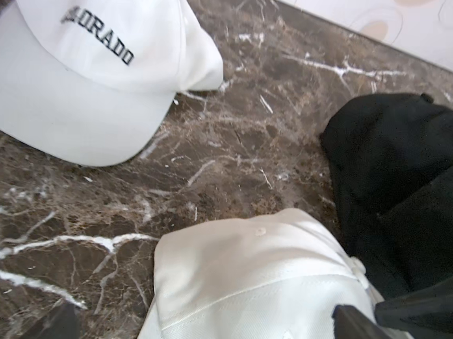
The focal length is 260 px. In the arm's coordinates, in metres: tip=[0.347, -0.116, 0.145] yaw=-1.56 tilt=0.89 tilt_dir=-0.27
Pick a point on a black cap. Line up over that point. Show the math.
Black cap: pixel (435, 200)
Going straight down, the gripper lands at: (148, 296)
Gap right in the picture ≈ 0.230 m
Gap up in the picture ≈ 0.070 m
Picture right, in the arm's axes = (cos(yaw), sin(yaw)) = (cos(-1.56), sin(-1.56)) = (0.011, -1.000)
Picture up, in the arm's axes = (-sin(yaw), cos(yaw)) = (1.000, 0.011)
Move = gap right × picture right + gap up × picture up = 0.230 × (0.011, -1.000) + 0.070 × (1.000, 0.011) = (0.073, -0.229) m
New position = tip + move = (0.347, -0.116) + (0.073, -0.229) = (0.420, -0.345) m
Distance to move = √(0.073² + (-0.229)²) = 0.240 m
Lined up before moving (within 0.02 m)? 0.240 ≥ 0.02, so no
